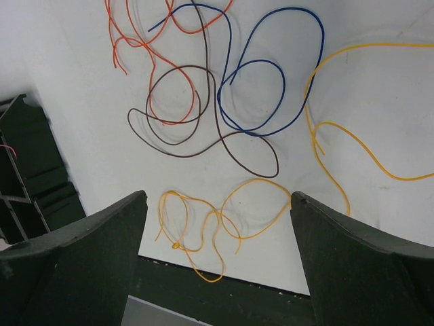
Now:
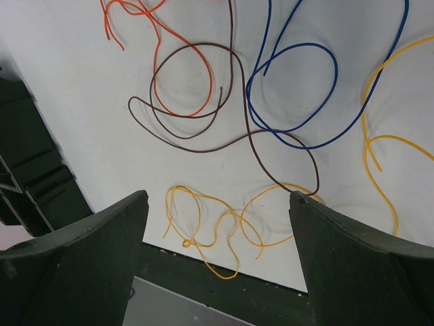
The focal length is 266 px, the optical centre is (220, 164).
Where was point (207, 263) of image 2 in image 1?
[196, 270]
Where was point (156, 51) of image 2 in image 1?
[151, 75]
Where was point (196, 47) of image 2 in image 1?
[181, 69]
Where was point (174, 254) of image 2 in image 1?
[166, 264]
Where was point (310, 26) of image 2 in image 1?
[261, 48]
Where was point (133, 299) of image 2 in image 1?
[126, 325]
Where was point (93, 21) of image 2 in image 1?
[104, 54]
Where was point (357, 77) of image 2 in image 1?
[299, 83]
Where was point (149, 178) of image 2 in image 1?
[144, 186]
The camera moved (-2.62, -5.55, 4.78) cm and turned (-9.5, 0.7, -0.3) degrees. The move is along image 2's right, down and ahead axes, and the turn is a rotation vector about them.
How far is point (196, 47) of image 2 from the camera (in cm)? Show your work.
Match in image 1: (181, 69)
Lens distortion: small
With the camera's turn undone = (181, 69) rotated by (9.5, -0.7, 0.3) degrees = (175, 15)
Disparity in y = 15 - 47 = -32 px
Pixels from centre = 15 - 164 = -149 px
Depth = (focal length * move down - pixels from centre * move ahead) / disparity = (266 * (-5.55) - (-149) * 4.78) / (-32) = (-1476.3 - (-712.22)) / (-32) = -764.08 / (-32) = 23.9 cm
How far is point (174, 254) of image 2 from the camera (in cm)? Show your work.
Match in image 1: (166, 264)
Lens distortion: small
With the camera's turn undone = (166, 264) rotated by (9.5, -0.7, 0.3) degrees = (165, 216)
Disparity in y = 216 - 254 = -38 px
Pixels from centre = 216 - 164 = 52 px
Depth = (focal length * move down - pixels from centre * move ahead) / disparity = (266 * (-5.55) - 52 * 4.78) / (-38) = (-1476.3 - 248.56) / (-38) = -1724.86 / (-38) = 45.4 cm
